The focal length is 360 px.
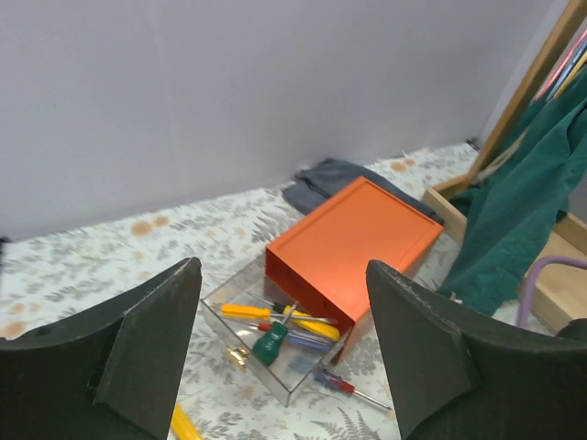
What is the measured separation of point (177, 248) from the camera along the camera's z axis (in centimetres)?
67.5

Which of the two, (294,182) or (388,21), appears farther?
(294,182)

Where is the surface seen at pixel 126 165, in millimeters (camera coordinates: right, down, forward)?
(-293, -106, 656)

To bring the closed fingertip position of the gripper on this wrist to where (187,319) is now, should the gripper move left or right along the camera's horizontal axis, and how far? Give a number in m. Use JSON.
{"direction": "left", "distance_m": 0.035}

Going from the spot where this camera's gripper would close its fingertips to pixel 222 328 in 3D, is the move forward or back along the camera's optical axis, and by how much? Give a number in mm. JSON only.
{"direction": "forward", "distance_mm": 310}

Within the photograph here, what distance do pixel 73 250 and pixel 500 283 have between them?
2.330 ft

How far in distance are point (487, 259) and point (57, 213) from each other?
74.0cm

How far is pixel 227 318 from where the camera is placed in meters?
0.502

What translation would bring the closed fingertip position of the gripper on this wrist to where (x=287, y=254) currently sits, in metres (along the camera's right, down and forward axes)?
(0.003, 0.025, 0.353)

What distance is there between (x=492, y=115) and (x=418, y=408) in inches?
42.32

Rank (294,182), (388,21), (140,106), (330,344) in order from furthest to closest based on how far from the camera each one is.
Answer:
1. (294,182)
2. (388,21)
3. (140,106)
4. (330,344)

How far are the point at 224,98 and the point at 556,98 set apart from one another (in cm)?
50.9

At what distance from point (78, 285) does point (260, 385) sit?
13.96 inches

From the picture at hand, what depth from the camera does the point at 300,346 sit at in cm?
56.4

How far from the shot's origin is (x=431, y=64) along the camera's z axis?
771 mm

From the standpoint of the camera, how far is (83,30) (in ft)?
1.609

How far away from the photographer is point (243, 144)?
0.726 m

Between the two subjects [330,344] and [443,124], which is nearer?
[330,344]

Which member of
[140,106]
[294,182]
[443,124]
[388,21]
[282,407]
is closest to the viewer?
[282,407]

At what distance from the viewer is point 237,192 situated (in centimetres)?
78.6

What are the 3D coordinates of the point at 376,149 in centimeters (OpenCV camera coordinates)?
(22.4, -18.2, 89.2)

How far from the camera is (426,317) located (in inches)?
3.44

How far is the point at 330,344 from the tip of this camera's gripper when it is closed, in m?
0.358

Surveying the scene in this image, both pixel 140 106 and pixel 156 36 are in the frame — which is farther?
pixel 140 106

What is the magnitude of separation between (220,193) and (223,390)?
0.410 metres

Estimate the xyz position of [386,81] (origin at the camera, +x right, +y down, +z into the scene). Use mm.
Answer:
(212, -300, 755)

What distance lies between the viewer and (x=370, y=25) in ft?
2.137
